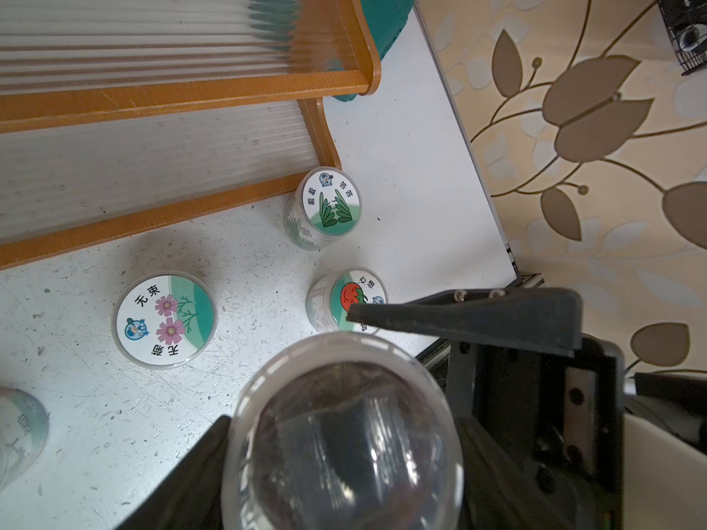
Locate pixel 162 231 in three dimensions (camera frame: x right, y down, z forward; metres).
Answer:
(-0.226, -0.037, 0.344)

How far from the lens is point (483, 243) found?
59.4cm

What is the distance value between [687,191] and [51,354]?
0.836m

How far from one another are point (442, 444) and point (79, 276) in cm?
38.5

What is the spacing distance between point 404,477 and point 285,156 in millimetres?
414

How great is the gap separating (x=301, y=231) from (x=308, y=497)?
31.7cm

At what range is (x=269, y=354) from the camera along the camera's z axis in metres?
0.380

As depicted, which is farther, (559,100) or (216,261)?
(559,100)

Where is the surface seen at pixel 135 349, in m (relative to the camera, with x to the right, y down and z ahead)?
(-0.187, 0.068, 0.249)

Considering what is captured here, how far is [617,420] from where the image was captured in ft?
0.363

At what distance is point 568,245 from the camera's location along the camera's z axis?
1.996 feet

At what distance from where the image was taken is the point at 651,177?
18.89 inches

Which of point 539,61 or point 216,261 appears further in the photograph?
point 539,61

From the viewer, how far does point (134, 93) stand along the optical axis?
0.212 meters

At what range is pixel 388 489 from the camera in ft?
0.265

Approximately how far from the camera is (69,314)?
297 millimetres

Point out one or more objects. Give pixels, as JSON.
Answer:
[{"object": "clear seed container", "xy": [339, 427]}]
